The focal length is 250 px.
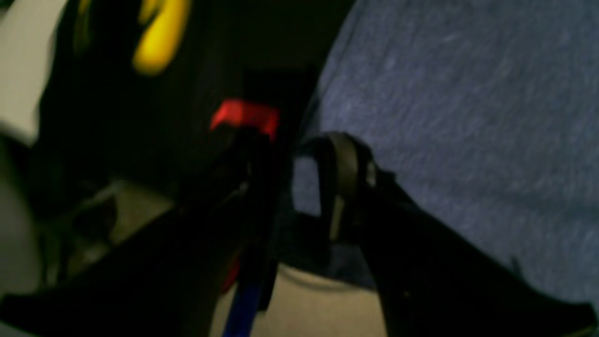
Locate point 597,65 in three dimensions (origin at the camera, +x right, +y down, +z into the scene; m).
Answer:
(0.099, -0.036, 0.083)

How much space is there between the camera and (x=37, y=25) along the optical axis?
0.547 feet

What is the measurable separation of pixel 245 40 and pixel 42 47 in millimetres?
153

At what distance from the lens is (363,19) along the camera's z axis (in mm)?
105

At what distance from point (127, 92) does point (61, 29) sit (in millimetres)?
58

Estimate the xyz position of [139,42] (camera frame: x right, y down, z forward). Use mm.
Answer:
(-87, -67, 132)

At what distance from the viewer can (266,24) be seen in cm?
12.0

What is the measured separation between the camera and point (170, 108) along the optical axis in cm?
13.7

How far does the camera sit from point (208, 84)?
5.09 inches

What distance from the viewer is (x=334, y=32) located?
0.110 m

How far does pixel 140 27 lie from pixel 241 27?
2.14 inches

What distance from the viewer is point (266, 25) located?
0.120 m

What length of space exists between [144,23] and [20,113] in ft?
0.420

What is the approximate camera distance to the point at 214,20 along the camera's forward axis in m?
0.127

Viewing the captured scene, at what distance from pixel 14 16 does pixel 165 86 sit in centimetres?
15.0

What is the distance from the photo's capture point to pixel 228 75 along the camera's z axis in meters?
0.126

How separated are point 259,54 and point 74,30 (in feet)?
0.370

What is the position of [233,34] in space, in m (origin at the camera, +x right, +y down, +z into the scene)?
(-0.035, -0.067, 0.125)
